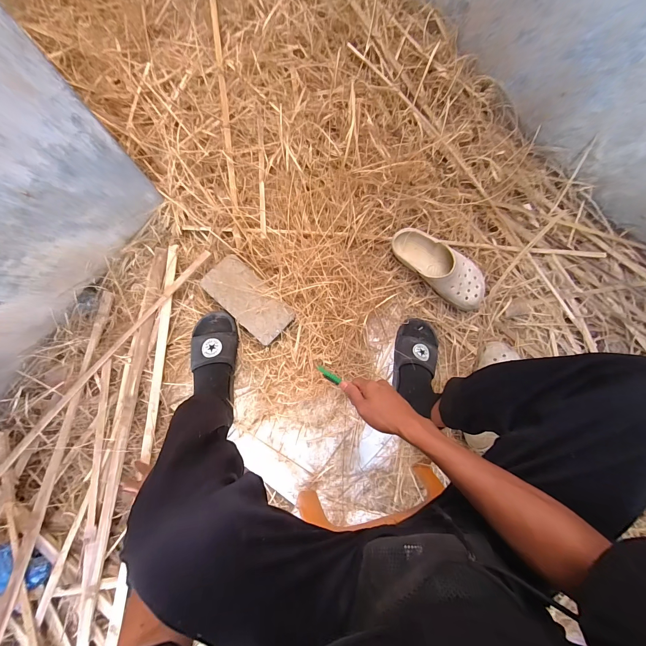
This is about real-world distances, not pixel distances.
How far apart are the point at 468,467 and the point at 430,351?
1.232ft

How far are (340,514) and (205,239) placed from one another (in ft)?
2.435

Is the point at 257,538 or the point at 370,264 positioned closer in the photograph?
the point at 257,538

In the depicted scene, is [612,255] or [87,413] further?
[612,255]

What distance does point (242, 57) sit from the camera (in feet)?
2.397

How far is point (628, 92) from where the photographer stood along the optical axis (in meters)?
0.621

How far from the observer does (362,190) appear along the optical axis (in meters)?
0.740

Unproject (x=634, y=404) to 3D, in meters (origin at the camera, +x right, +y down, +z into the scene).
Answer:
(0.349, 0.091, 0.336)

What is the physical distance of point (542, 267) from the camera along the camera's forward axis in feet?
2.541

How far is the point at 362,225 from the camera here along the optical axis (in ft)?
2.426

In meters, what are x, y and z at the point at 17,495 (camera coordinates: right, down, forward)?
(-0.665, 0.376, 0.653)

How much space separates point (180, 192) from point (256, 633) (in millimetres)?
775

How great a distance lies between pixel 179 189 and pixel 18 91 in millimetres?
335

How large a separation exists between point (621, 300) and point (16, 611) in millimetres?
1608

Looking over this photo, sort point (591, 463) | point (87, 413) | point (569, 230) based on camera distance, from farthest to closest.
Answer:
point (569, 230) → point (87, 413) → point (591, 463)

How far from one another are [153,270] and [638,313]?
1285 mm

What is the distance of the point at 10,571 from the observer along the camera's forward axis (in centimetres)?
61.2

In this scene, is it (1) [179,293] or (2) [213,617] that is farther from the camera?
(1) [179,293]

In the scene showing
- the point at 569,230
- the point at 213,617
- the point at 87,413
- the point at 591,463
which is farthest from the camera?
the point at 569,230

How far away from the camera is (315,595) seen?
31.4cm

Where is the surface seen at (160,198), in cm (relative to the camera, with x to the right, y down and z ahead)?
(-37.5, -28.7, 69.2)

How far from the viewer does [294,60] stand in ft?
2.449

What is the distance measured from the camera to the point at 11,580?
603 mm
